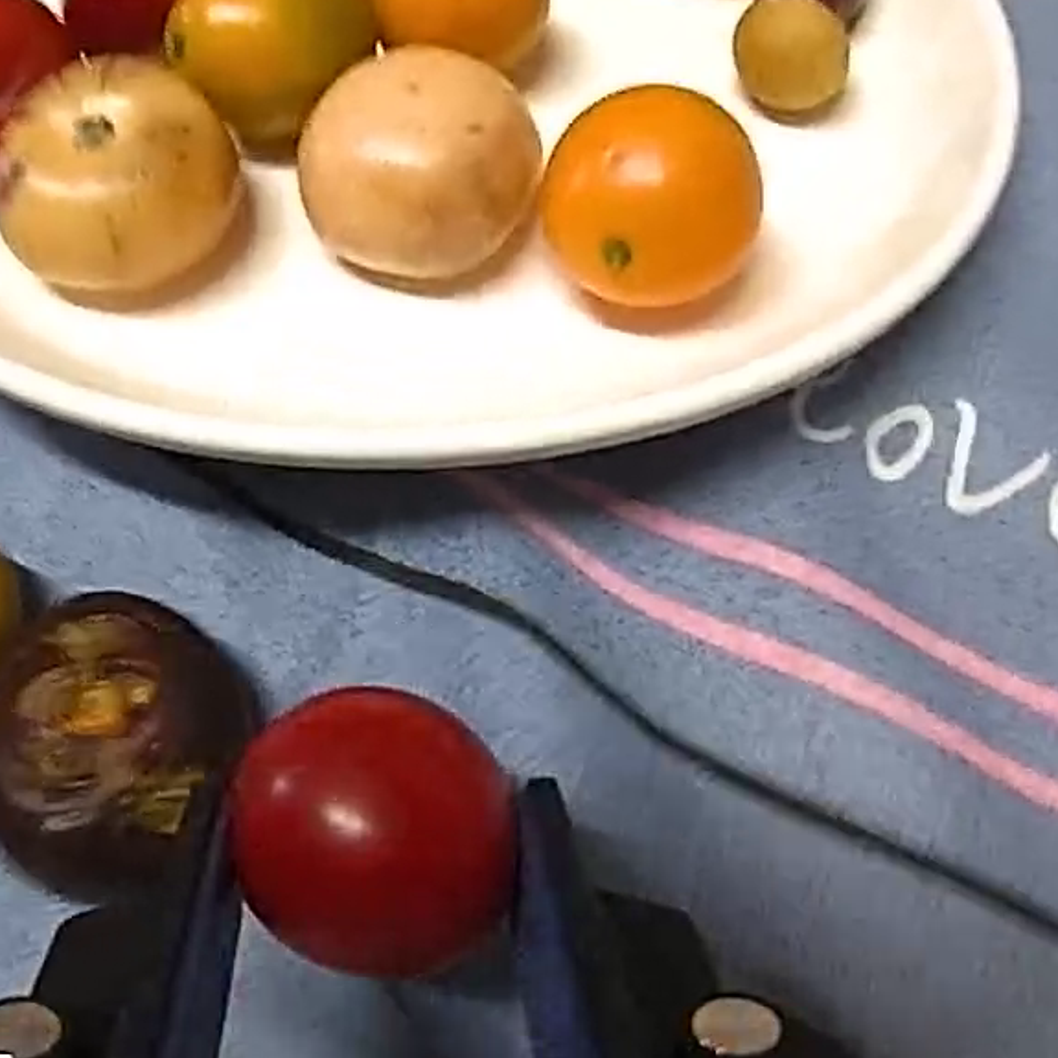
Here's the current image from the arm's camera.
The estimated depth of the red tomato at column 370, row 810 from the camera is 10.5 cm.
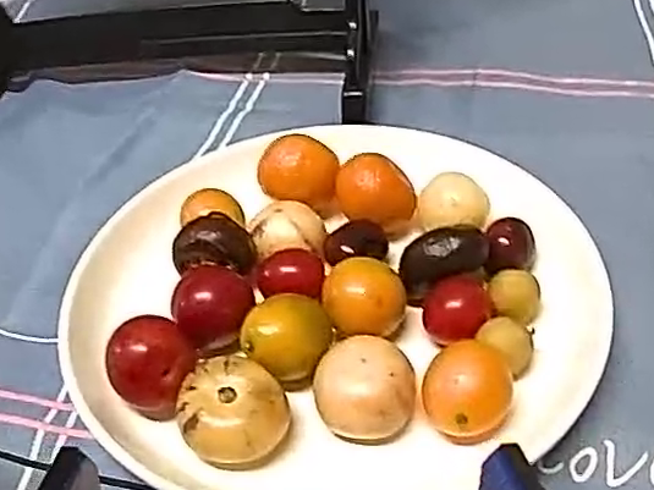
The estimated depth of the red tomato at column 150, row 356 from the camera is 30.7 cm.
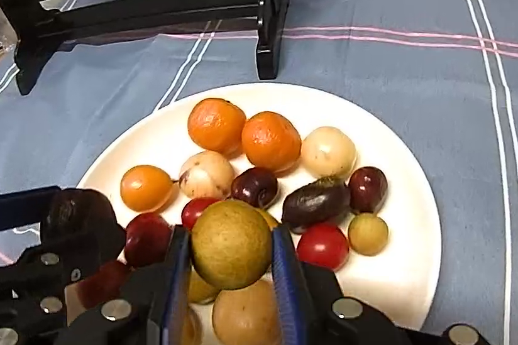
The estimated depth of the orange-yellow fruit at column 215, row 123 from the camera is 27.9 cm.
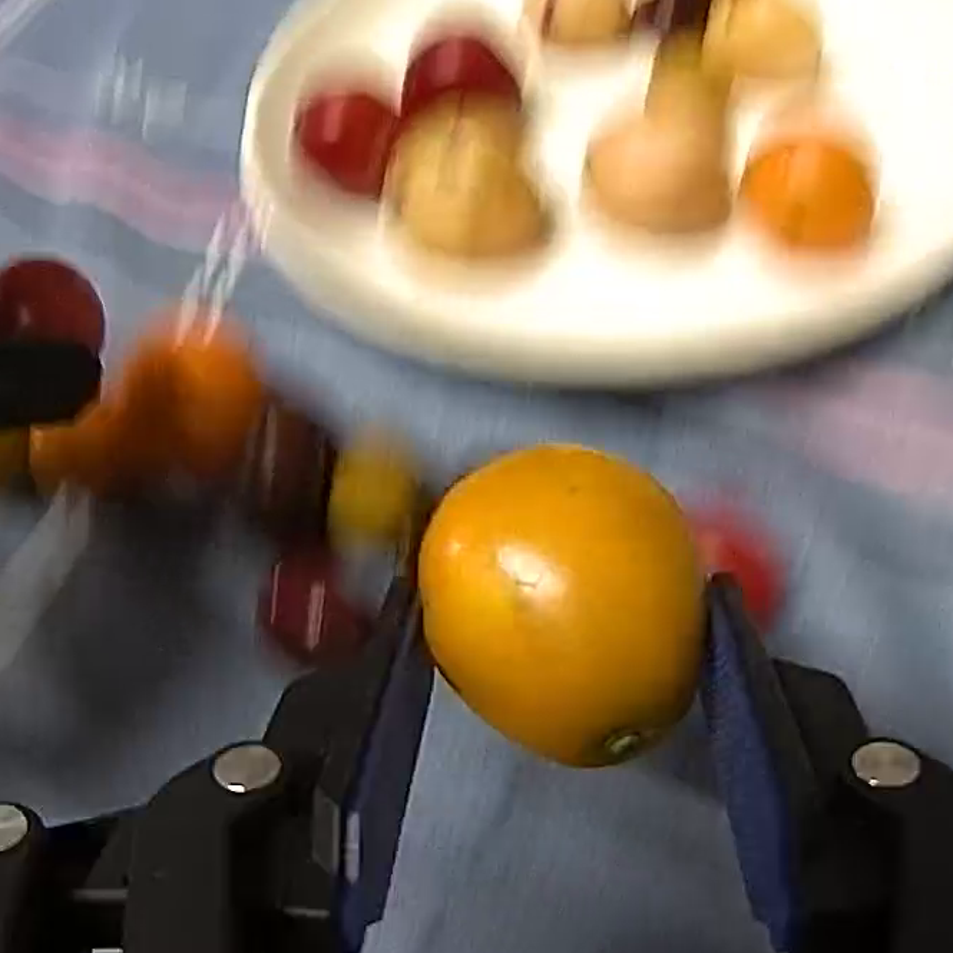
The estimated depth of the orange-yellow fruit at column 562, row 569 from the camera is 9.8 cm.
